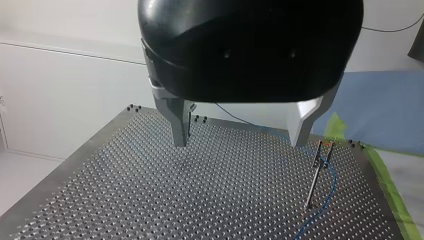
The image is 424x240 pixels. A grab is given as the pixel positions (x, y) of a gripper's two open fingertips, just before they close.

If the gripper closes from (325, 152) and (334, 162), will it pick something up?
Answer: Yes

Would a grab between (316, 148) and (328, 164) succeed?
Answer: Yes

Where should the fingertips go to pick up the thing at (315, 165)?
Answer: [[307, 150], [338, 163]]

